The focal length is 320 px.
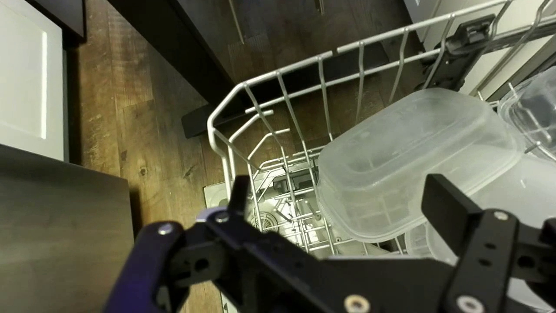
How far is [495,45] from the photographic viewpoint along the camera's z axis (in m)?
0.337

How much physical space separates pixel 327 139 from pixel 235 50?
476mm

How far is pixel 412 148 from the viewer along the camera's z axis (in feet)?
1.094

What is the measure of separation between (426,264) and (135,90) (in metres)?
1.298

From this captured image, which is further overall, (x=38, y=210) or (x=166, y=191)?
(x=166, y=191)

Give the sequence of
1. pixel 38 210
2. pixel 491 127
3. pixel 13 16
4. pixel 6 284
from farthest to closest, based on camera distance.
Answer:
pixel 13 16 > pixel 38 210 > pixel 6 284 > pixel 491 127

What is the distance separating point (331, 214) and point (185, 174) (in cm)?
84.0

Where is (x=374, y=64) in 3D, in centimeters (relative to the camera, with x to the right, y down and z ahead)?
(29.1, -28.2, 97.7)

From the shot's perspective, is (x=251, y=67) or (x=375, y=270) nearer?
(x=375, y=270)

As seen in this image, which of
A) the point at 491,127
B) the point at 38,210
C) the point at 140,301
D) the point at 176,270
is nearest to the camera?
the point at 140,301

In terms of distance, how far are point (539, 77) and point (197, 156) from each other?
94.5 cm

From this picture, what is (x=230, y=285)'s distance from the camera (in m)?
0.111

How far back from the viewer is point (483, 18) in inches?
11.74

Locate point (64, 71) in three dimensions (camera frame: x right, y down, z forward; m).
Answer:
(-0.812, -0.323, 1.204)

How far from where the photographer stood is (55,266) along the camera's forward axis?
688 mm

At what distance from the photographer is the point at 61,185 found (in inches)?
30.42

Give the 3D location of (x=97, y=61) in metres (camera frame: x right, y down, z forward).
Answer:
(-0.734, -0.386, 1.283)

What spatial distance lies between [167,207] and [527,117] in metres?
0.998

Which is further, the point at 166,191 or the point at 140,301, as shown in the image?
the point at 166,191

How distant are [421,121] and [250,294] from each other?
32.1 centimetres

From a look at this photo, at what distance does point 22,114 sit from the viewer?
92.8 centimetres

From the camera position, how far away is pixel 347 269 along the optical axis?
8.9 cm

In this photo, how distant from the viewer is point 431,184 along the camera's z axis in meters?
0.153
